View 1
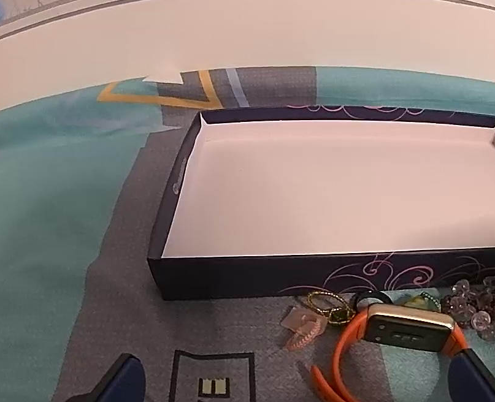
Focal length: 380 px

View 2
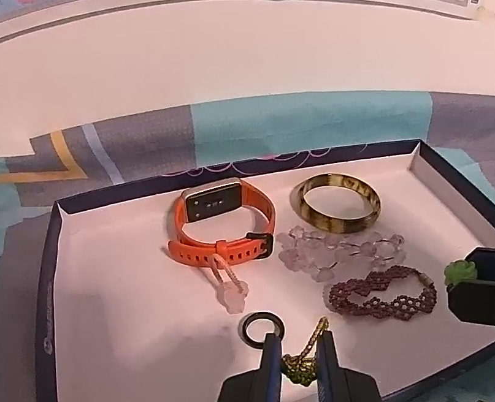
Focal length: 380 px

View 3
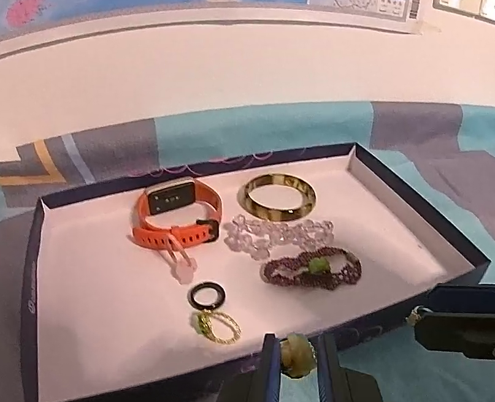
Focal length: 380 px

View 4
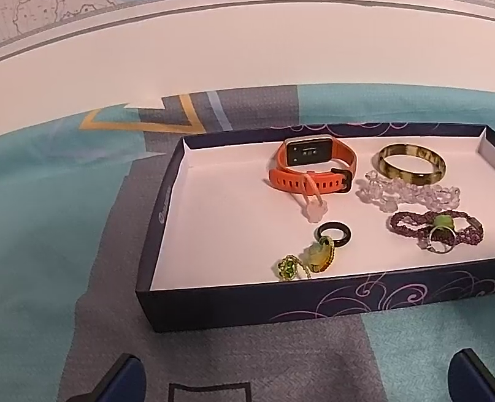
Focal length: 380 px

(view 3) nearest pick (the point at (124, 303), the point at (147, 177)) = point at (124, 303)
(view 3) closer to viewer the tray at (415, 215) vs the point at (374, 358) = point at (374, 358)
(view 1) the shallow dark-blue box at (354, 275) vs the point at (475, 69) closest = shallow dark-blue box at (354, 275)
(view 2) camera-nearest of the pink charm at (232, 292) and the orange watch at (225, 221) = pink charm
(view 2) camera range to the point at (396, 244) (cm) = 23
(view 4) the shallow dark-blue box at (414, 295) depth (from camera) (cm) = 18
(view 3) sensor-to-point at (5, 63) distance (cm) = 29
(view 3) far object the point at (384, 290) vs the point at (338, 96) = point at (338, 96)
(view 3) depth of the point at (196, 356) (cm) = 20
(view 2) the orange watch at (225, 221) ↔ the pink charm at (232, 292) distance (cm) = 7
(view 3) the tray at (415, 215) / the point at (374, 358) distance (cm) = 14
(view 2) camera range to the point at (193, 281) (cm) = 22
